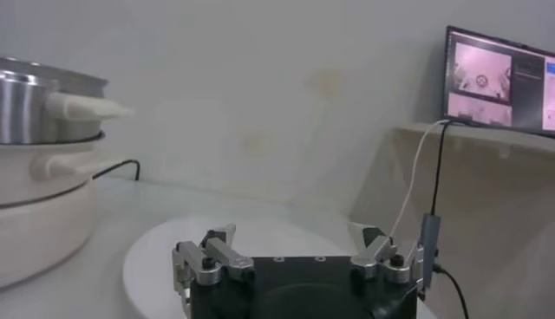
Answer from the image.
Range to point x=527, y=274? The camera is 76.1 centimetres from point x=527, y=274.
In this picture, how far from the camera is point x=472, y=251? That's 75.2 centimetres.
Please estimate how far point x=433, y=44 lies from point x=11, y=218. That's roughly 86.0 centimetres.
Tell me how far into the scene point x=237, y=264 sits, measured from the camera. Estimated at 14.6 centimetres.
